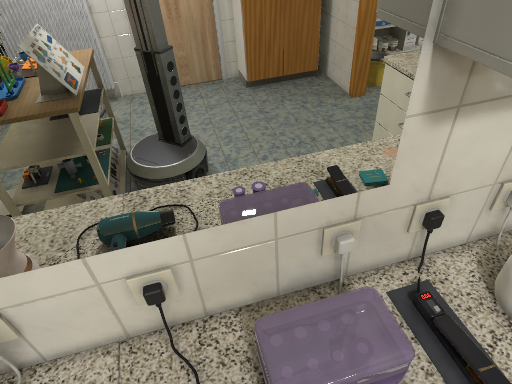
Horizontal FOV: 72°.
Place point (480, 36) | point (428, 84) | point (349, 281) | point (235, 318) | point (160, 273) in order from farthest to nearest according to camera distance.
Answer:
point (349, 281) > point (235, 318) > point (160, 273) > point (428, 84) > point (480, 36)

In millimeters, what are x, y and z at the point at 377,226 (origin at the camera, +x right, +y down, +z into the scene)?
(262, 74, 758)

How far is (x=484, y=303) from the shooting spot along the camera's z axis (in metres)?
0.769

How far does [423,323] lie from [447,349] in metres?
0.066

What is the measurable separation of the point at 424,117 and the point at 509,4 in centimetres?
22.6

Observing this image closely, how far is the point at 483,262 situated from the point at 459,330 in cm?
25.2

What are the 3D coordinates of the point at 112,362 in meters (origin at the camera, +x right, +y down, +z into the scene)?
(-0.294, 0.349, 0.719)

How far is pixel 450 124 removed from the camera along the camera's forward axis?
631mm

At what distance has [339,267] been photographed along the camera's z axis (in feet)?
2.674

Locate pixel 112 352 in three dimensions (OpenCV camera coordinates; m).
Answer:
(-0.300, 0.336, 0.735)

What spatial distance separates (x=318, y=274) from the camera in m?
0.810

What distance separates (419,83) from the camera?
55.7 centimetres

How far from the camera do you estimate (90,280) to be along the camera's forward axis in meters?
0.625

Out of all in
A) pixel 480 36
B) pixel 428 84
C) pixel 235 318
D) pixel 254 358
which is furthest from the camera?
pixel 235 318

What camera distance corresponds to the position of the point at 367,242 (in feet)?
2.575

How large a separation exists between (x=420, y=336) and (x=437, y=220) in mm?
242

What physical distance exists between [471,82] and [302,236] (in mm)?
400

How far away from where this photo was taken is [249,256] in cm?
70.3

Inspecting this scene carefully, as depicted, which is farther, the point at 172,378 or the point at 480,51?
the point at 172,378

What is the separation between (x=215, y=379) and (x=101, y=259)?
1.050ft

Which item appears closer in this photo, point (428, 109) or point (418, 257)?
point (428, 109)

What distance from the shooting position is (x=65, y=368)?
71.5 cm

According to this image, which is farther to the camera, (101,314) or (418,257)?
(418,257)
